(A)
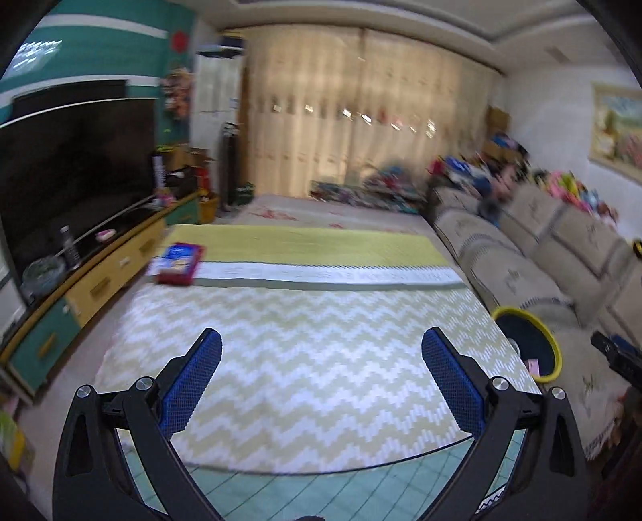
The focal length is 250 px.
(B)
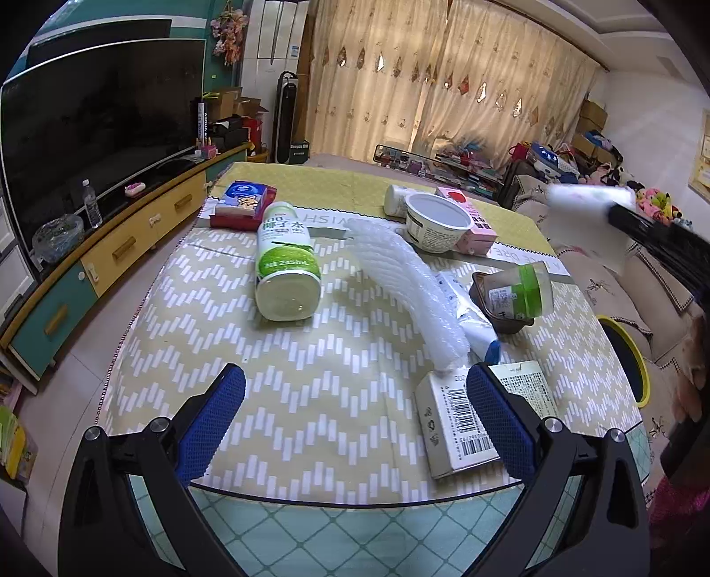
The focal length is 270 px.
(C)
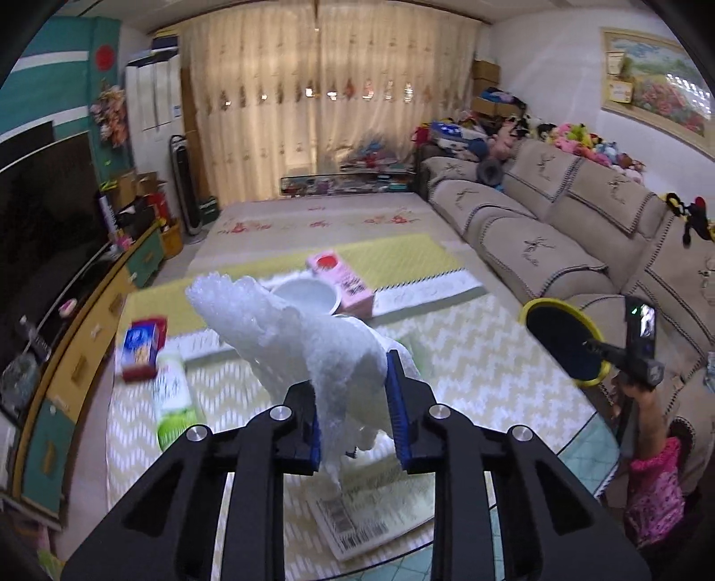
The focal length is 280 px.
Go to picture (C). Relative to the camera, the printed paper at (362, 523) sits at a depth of 0.5 feet.
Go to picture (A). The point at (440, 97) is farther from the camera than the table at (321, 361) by 5.9 feet.
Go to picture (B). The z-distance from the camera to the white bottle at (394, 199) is 1.2 feet.
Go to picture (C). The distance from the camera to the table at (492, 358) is 1.0 feet.
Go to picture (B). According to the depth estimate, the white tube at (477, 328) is 0.7 feet from the camera.
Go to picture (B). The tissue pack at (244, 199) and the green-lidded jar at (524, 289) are 1.1 feet apart.
